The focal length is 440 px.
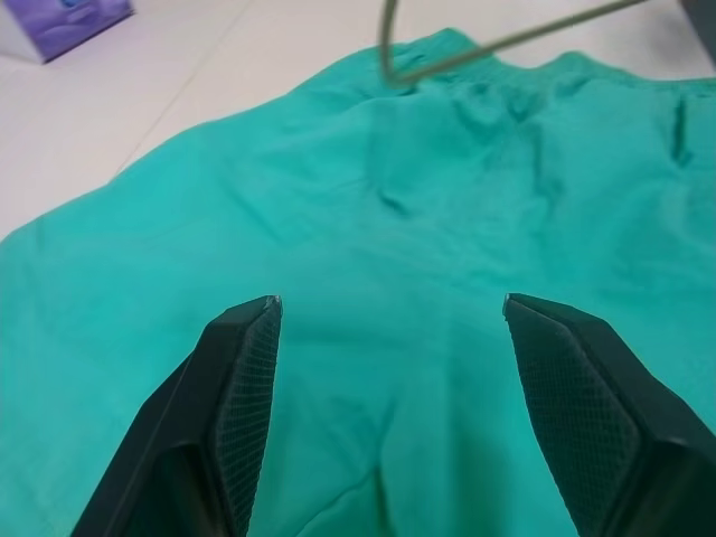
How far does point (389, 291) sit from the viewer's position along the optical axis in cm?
17.4

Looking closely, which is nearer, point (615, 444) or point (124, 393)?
point (615, 444)

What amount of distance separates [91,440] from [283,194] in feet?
0.446

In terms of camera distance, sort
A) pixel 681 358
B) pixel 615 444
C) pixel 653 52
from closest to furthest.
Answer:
pixel 615 444 → pixel 681 358 → pixel 653 52

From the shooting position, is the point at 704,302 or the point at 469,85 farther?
the point at 469,85

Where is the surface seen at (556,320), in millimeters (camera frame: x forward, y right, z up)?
(81, 37, -9)

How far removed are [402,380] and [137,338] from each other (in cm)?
11.0

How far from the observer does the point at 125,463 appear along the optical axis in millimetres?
58

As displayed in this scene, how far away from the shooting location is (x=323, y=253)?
0.648ft

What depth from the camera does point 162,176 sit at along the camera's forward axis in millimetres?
246

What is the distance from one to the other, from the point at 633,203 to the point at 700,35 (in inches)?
8.69

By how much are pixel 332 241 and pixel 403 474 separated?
105mm

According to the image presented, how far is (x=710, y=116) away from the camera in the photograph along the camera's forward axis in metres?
0.218

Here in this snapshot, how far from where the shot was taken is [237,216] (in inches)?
8.68

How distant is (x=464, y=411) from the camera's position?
14.3 cm

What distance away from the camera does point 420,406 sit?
0.147m

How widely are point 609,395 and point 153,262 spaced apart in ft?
0.636

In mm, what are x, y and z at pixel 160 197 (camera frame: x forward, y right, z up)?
(234, -105, 39)

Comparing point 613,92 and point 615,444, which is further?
point 613,92

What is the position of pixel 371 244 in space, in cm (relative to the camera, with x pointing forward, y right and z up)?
(19.3, 0.6, 1.1)

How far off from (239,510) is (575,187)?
0.178 m

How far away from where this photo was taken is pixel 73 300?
0.196 metres

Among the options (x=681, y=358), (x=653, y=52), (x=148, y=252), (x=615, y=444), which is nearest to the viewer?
(x=615, y=444)
